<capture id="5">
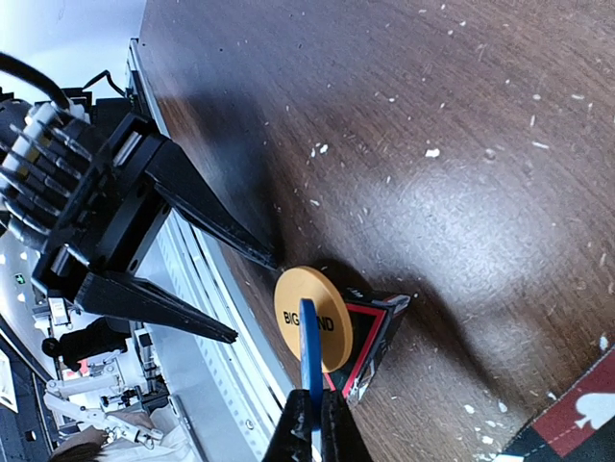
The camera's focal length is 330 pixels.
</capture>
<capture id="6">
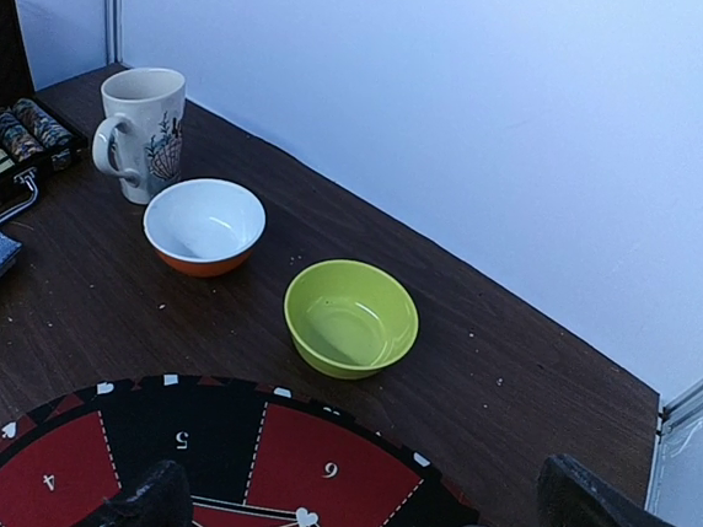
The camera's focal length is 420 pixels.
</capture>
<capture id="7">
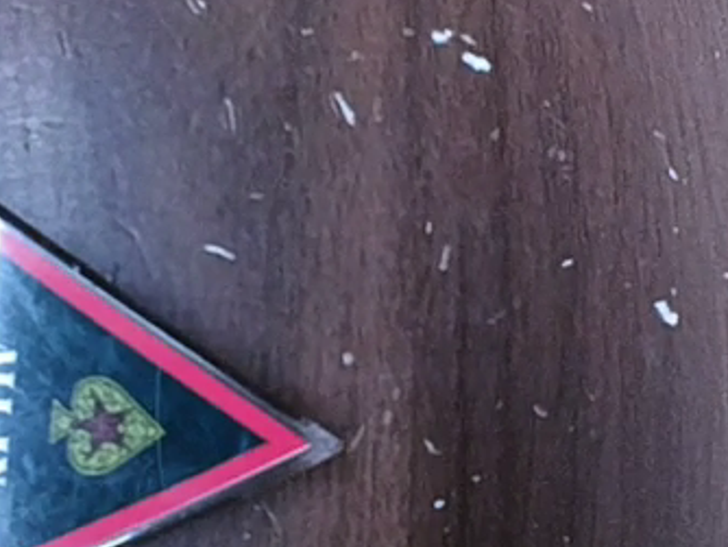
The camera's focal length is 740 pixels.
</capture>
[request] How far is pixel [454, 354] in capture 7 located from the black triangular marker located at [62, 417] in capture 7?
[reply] Just about 55 millimeters.
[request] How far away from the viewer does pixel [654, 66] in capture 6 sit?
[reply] Depth: 281 millimeters.
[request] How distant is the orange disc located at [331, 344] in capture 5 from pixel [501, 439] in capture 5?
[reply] Looks like 76 millimeters.
